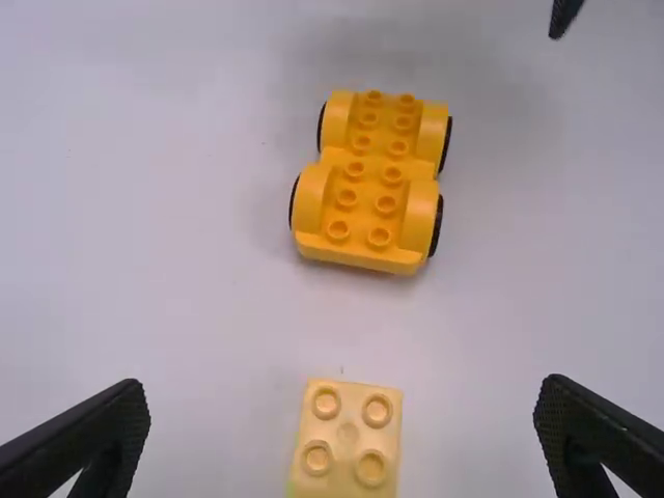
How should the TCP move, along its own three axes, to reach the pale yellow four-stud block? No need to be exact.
To touch the pale yellow four-stud block, the robot must shift its gripper 0 cm to the right, 3 cm down and 1 cm forward.
